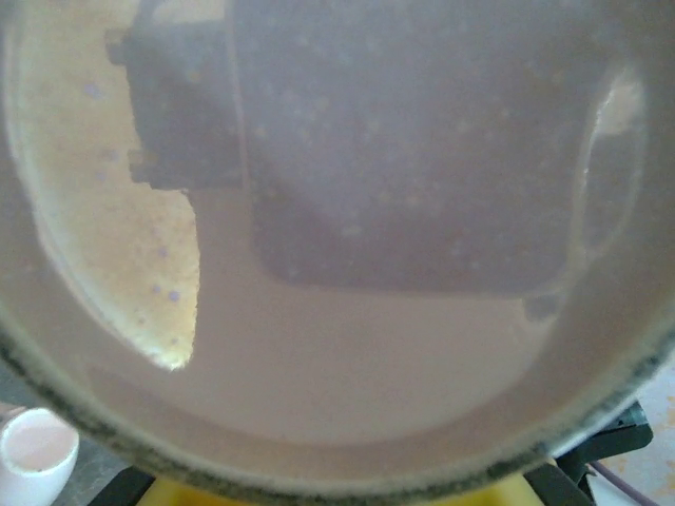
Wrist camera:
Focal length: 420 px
distance camera the point at (589,481)
[A] 308 mm [B] 469 mm
A
What depth does the camera see the point at (20,483) at?
[A] 299 mm [B] 623 mm
A
Determine the distance from the point at (53,489) to the point at (523,489).
[A] 1668 mm [B] 811 mm [C] 395 mm
C
Estimate the real-world distance between the point at (36,480) and the point at (589,481).
[A] 883 mm [B] 410 mm
B
Please compare the point at (36,480) and the point at (637,478) and say which is nearer to the camera.
[A] the point at (36,480) [B] the point at (637,478)
A
I'm trying to tell which is farther from the camera, the point at (523,489) or the point at (53,489).
[A] the point at (523,489) [B] the point at (53,489)
B
